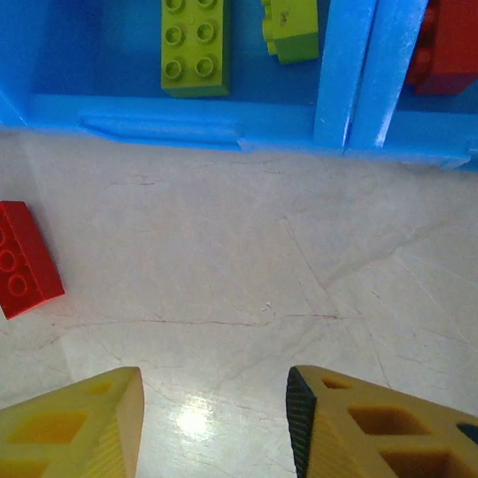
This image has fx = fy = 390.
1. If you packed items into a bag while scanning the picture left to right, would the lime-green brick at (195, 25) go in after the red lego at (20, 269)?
yes
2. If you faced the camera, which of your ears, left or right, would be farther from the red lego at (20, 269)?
left
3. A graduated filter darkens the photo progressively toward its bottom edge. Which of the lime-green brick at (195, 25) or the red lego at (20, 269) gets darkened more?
the red lego
